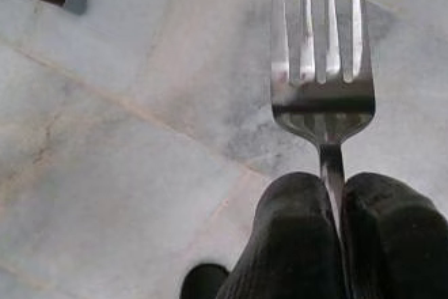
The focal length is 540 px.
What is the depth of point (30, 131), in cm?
66.7
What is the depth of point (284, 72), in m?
0.12
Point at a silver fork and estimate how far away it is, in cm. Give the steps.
Location: (326, 105)
Edges: (270, 93), (372, 84)
Apparent size = √((372 − 270)² + (93 − 84)²) = 102 px
True size ≈ 2.2 cm
Distance = focal length × true size / apparent size = 540 × 2.2 / 102 = 11.6 cm
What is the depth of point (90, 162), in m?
0.66
